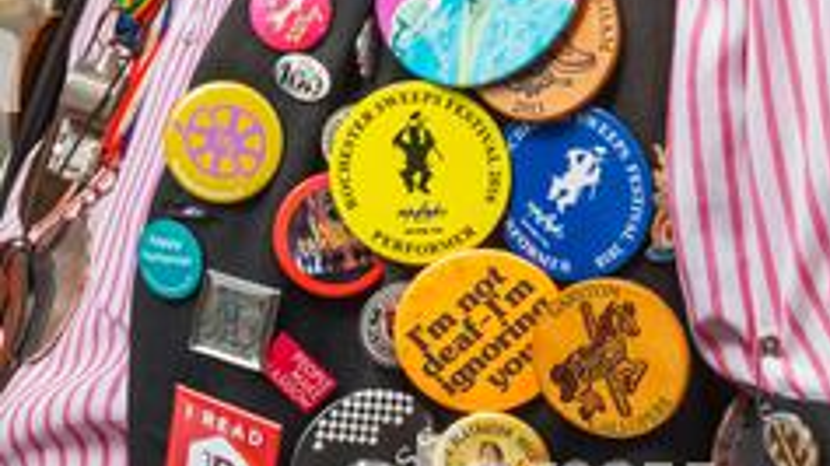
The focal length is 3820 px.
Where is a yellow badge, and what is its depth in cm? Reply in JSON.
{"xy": [418, 173], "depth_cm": 116.2}
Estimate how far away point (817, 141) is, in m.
1.077
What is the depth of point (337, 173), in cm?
117.1
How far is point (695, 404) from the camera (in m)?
1.165
